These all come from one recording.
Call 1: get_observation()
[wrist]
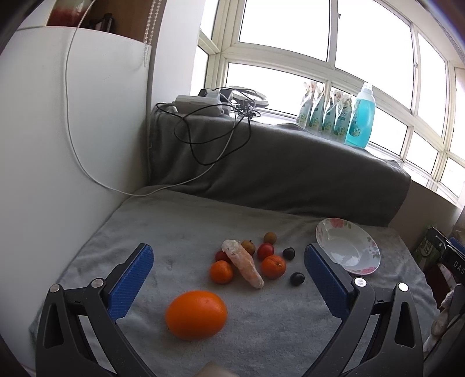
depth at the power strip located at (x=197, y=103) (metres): 0.41
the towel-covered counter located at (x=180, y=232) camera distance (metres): 0.34
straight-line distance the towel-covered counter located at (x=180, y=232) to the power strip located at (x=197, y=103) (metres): 0.32
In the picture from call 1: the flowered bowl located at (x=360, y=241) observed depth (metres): 0.34
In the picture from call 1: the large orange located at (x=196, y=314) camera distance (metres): 0.16
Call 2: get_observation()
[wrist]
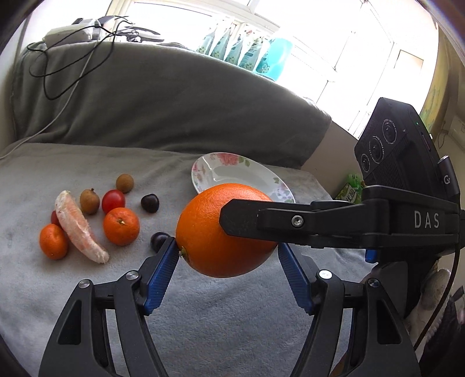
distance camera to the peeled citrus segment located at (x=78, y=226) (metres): 0.12
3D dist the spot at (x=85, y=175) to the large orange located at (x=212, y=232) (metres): 0.23
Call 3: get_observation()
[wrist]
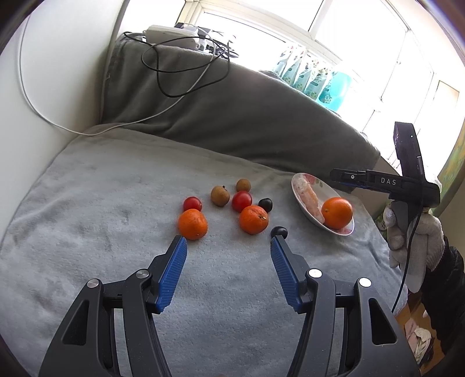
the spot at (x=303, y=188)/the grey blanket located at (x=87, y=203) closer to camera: grey blanket located at (x=87, y=203)
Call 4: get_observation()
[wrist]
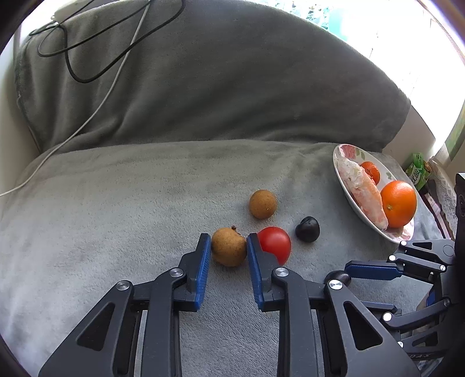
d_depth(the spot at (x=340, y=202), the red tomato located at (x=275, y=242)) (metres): 0.07
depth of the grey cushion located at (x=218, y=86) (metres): 0.20
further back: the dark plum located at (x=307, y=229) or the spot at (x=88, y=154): spot at (x=88, y=154)
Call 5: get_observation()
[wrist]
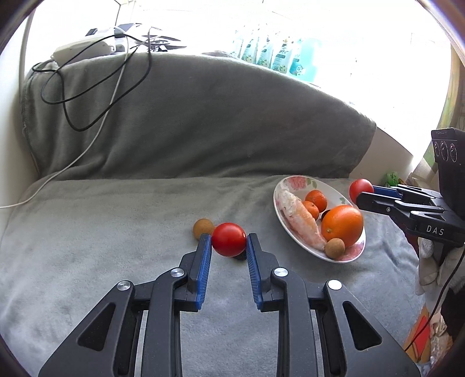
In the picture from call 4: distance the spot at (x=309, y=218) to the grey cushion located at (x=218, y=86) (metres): 0.19
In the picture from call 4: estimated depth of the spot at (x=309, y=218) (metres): 0.15
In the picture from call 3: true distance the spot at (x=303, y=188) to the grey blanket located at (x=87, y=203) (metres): 0.35
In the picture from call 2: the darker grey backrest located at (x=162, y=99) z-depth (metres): 0.28
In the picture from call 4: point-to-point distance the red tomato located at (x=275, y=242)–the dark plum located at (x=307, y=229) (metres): 0.04
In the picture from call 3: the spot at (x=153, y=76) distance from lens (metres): 0.28
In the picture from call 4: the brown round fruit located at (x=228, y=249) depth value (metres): 0.12
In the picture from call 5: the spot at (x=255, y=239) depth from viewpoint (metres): 0.11
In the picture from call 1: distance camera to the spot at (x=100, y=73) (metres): 0.20
